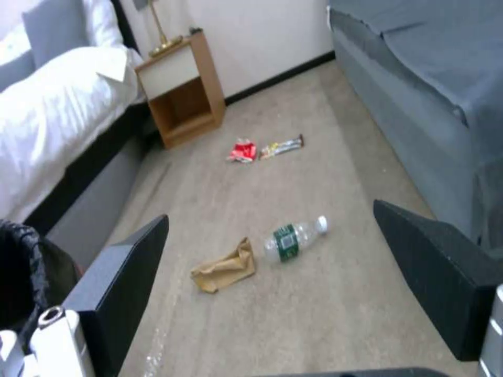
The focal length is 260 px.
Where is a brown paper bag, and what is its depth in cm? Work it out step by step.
Location: (212, 276)
Endpoints: (198, 286), (252, 253)
Apparent span = sqrt((252 - 198)^2 + (286 - 253)^2) = 63 px
Actual span: about 16.9 cm
Depth = focal length * actual span / apparent span = 260 * 16.9 / 63 = 69.7 cm
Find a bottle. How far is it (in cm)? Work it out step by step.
Location: (292, 239)
Endpoints: (265, 252), (327, 224)
Apparent span = sqrt((327 - 265)^2 + (252 - 224)^2) = 68 px
Actual span: about 17.7 cm
Depth = focal length * actual span / apparent span = 260 * 17.7 / 68 = 67.7 cm
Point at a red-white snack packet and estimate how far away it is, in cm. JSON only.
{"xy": [243, 152], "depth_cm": 123.8}
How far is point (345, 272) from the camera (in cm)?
61.9
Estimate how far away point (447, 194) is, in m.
0.507
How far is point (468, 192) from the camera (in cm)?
42.2
